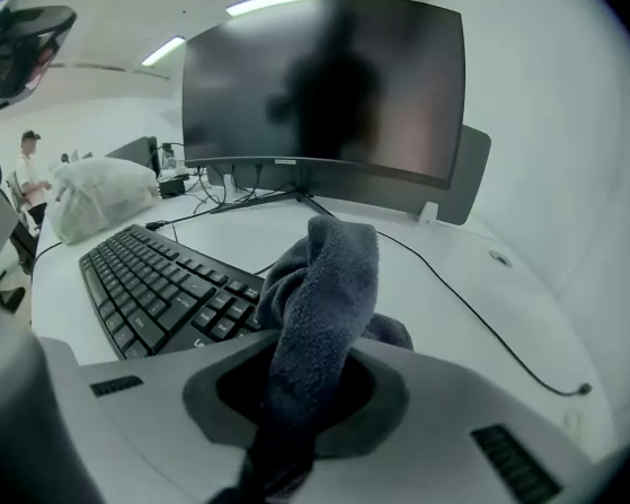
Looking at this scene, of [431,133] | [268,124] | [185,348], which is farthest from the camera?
[268,124]

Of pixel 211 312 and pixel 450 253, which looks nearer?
pixel 211 312

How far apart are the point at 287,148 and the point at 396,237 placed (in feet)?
0.82

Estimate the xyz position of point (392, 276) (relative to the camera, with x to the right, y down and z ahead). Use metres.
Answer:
(0.097, 0.031, 0.204)

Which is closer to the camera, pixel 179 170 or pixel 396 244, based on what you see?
pixel 396 244

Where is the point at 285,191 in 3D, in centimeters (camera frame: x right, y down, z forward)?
(-7.8, -16.3, 43.4)

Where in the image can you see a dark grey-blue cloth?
(319, 286)

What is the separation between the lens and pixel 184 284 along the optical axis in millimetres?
130

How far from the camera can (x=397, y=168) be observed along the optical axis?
0.810 ft

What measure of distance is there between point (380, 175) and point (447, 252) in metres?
0.18

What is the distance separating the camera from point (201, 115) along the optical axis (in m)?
0.27

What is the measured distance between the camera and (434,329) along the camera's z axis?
142mm

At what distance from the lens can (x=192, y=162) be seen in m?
0.34

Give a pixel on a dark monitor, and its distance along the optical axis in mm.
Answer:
(325,95), 209 mm

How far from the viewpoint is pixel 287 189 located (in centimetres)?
43.0

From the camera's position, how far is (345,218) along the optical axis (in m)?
0.33

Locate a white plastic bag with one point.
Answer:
[105,203]

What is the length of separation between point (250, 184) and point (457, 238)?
0.54 metres

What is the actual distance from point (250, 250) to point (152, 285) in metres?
0.13

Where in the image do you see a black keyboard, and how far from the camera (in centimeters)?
(161, 286), 12.2 centimeters

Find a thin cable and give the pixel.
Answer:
[491, 328]

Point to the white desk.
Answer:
[482, 259]

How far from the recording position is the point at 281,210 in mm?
348
